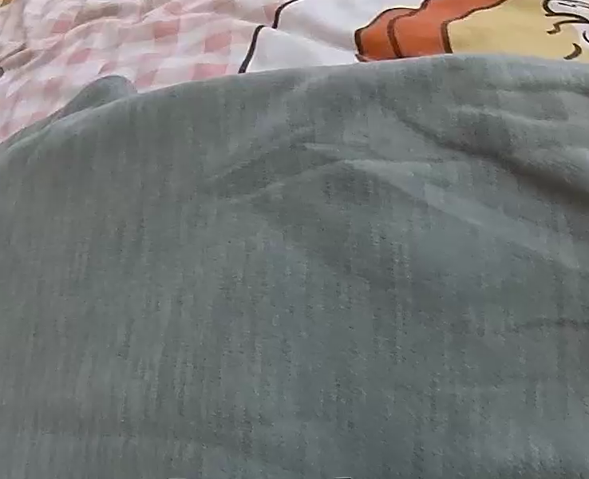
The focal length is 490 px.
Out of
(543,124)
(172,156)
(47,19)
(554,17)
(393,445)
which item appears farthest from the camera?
(47,19)

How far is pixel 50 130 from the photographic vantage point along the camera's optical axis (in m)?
0.19

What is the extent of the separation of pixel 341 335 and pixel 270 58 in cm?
16.1

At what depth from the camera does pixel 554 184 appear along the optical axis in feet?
0.40

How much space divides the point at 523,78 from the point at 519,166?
0.102 feet

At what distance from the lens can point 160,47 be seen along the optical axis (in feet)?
0.90

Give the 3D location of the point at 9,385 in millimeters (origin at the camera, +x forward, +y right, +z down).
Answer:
(144, -98, 45)

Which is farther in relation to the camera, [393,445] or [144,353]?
[144,353]

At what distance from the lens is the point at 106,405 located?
13.0 cm

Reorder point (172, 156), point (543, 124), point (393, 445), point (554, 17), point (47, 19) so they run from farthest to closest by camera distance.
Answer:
point (47, 19), point (554, 17), point (172, 156), point (543, 124), point (393, 445)

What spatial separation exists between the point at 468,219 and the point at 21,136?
7.34 inches

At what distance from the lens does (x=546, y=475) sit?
0.306ft

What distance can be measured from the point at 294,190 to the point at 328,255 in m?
0.02

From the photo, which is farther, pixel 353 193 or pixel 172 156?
pixel 172 156

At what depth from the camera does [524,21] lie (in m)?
0.22

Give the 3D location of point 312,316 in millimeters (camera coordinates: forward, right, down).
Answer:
(127, 5, 20)

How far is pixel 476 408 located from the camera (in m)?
0.10

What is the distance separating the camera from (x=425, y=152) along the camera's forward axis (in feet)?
0.45

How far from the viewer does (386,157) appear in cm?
13.8

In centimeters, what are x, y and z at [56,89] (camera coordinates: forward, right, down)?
(27.8, -14.5, -10.3)

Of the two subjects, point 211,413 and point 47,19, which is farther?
point 47,19

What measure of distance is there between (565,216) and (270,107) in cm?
9.4

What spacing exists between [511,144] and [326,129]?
0.05 metres
